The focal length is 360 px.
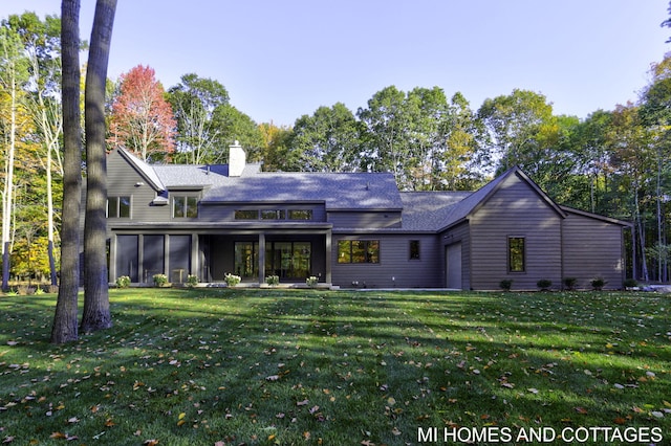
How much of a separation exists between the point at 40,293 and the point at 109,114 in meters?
20.0

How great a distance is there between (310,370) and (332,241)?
46.3 ft

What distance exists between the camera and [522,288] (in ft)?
48.9

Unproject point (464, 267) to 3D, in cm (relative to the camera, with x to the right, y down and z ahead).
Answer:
(556, 191, 1543)

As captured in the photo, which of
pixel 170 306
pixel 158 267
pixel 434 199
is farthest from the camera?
pixel 434 199

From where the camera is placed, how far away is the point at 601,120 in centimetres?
2658

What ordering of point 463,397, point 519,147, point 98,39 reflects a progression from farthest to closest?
point 519,147
point 98,39
point 463,397

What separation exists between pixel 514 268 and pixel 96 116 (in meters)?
15.2

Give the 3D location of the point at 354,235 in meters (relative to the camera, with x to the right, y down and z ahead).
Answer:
(1.01, 0.63, 18.78)

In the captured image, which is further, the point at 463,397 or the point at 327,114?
the point at 327,114

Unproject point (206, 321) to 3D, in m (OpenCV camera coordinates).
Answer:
(-2.91, 2.23, 8.08)

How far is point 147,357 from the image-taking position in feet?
18.0

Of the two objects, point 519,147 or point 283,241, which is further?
point 519,147

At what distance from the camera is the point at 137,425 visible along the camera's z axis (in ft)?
11.0

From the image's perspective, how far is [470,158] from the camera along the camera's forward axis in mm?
33500

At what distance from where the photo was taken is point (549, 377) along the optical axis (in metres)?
4.39

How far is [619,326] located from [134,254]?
19.1 meters

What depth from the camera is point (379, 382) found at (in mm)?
4328

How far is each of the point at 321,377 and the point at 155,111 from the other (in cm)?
3127

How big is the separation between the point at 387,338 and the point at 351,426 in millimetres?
3175

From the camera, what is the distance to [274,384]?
4.31m

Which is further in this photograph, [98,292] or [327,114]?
[327,114]

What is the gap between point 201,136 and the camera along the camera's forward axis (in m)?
34.8
